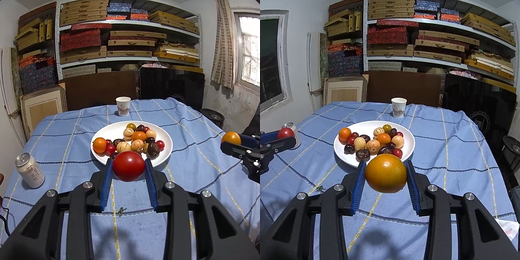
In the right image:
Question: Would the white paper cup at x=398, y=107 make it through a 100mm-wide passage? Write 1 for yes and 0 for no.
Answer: 1

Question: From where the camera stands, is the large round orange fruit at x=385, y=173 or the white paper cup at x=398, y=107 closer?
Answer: large round orange fruit

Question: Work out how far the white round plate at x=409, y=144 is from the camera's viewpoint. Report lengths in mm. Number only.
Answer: 400

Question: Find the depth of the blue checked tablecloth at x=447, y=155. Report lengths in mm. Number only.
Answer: 361

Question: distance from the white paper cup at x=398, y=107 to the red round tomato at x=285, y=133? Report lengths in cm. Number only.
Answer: 49.3

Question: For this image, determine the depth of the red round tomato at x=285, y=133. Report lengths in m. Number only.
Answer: 0.149

